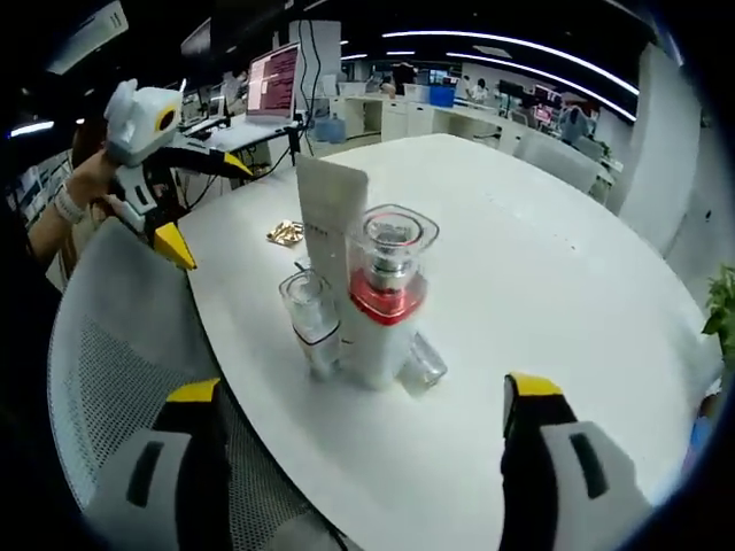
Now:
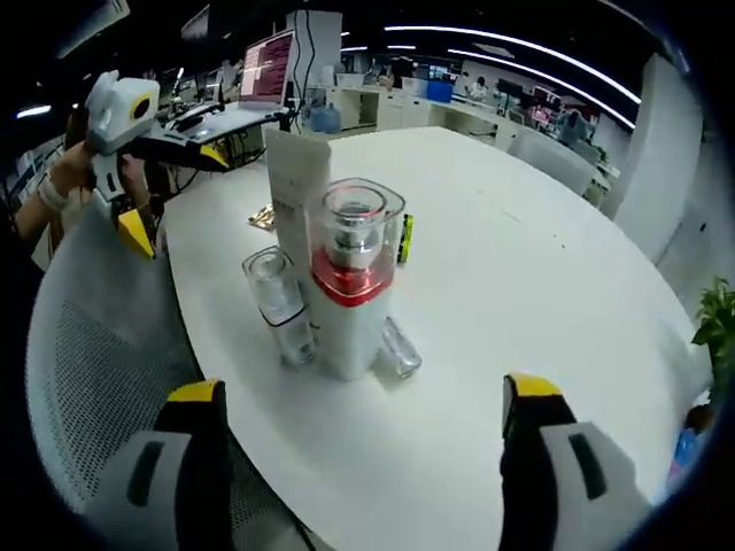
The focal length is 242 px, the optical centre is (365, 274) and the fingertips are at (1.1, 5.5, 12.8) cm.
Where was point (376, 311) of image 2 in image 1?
[408, 328]
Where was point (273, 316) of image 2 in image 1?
[310, 335]
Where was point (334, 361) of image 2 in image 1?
[364, 372]
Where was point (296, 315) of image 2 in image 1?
[331, 333]
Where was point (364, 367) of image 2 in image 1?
[392, 377]
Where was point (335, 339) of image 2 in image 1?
[367, 353]
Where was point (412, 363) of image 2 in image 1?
[438, 372]
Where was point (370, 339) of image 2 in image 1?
[400, 352]
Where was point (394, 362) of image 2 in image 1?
[421, 370]
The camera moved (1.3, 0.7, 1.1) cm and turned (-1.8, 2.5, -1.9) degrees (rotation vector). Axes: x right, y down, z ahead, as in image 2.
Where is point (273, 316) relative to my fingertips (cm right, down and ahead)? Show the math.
Same point in image 1: (310, 335)
Lens distortion: too large to triangulate
Estimated depth ~ 14.4 cm
Right of the camera ~ -5.8 cm
Down from the camera ~ 2.6 cm
Offset = (right, down, depth) - fingertips = (-5.8, 2.6, 14.4) - (1.1, 5.5, 12.8) = (-6.9, -2.9, 1.6) cm
If I closed now, would that point be between the fingertips? no
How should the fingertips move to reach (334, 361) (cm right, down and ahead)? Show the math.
Same point in image 1: (364, 372)
Lens distortion: too large to triangulate
Estimated depth ~ 18.7 cm
Right of the camera ~ -2.5 cm
Down from the camera ~ 7.0 cm
Offset = (right, down, depth) - fingertips = (-2.5, 7.0, 18.7) - (1.1, 5.5, 12.8) = (-3.6, 1.5, 5.9) cm
If I closed now, would that point be between the fingertips? no
